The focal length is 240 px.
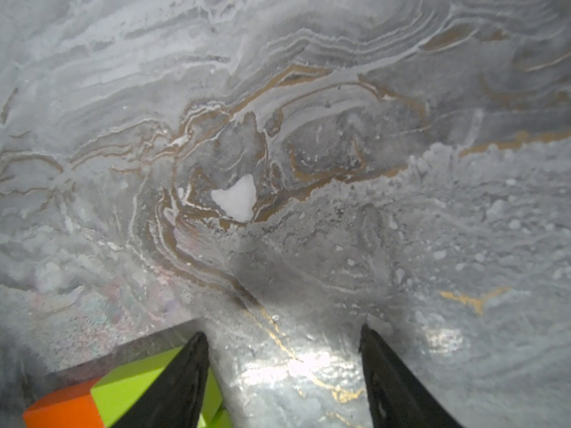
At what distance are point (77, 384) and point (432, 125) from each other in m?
0.212

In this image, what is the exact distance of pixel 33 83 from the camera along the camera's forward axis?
122mm

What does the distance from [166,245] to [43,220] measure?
0.077 metres

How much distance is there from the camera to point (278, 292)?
4.07 inches

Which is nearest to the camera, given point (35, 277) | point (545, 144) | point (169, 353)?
point (545, 144)

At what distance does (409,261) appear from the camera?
3.54 inches

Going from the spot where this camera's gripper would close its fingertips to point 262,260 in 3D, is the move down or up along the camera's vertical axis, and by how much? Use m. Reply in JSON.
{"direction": "up", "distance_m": 0.030}

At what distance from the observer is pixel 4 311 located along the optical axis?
146 millimetres

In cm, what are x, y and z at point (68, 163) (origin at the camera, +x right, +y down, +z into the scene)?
(-11.1, -2.4, 12.3)

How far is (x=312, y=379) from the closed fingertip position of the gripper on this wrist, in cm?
2.1

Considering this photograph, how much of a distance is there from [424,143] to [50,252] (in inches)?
7.47

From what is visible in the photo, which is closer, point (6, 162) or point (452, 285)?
point (452, 285)

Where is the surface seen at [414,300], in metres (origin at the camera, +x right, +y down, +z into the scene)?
(0.049, 0.031, 0.091)

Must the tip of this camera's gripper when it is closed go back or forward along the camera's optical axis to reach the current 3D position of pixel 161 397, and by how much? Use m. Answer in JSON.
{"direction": "back", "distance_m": 0.031}

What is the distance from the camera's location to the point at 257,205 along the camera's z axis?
0.335 feet

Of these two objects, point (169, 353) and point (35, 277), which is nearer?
point (169, 353)

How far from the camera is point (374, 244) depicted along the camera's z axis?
0.092 metres

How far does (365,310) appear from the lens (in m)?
0.095

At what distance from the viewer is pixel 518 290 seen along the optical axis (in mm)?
83

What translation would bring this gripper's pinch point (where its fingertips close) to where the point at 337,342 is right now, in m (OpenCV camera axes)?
(0.020, 0.000, 0.003)

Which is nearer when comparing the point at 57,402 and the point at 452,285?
the point at 452,285

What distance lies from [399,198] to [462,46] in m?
0.051

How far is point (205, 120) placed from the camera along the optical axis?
0.104m

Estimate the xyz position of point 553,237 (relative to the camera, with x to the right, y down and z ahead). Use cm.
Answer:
(8.9, 0.7, 7.9)

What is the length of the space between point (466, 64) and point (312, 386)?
0.128 metres

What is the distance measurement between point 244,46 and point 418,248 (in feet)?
0.329

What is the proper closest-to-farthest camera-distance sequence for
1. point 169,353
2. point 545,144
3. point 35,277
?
point 545,144, point 169,353, point 35,277
